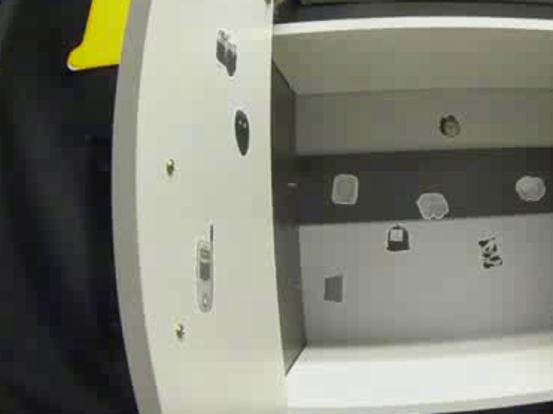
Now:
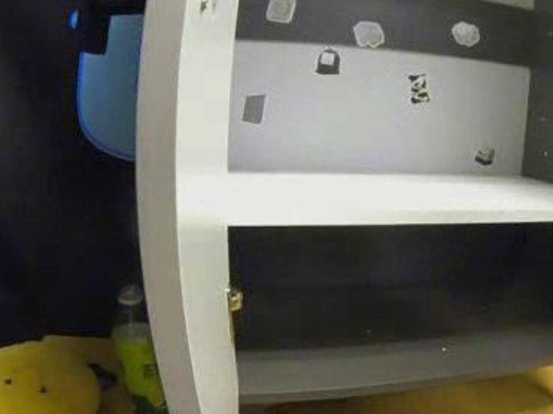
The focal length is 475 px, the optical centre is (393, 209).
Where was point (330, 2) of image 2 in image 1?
[390, 177]
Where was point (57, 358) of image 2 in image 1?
out of view
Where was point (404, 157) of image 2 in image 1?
[484, 319]
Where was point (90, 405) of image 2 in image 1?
out of view
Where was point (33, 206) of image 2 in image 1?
hidden
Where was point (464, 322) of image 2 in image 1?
out of view
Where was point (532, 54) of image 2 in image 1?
out of view
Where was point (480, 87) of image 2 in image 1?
out of view
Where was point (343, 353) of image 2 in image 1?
out of view
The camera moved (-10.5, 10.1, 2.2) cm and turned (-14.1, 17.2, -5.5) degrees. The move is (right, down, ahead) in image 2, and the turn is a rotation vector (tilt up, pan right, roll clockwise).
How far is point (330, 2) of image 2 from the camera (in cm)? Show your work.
In image 1: (390, 177)
Lens distortion: too large to triangulate
Depth ≈ 61.4 cm
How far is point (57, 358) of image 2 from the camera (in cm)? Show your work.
In image 1: out of view, so can't triangulate
Depth ≈ 45.1 cm
